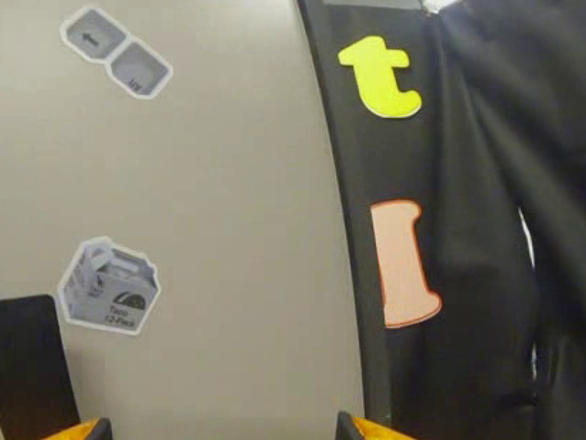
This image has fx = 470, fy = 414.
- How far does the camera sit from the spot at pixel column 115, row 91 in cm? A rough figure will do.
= 25
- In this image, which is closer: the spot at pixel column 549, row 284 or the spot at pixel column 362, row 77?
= spot at pixel column 549, row 284
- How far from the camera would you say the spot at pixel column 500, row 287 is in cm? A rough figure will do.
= 98
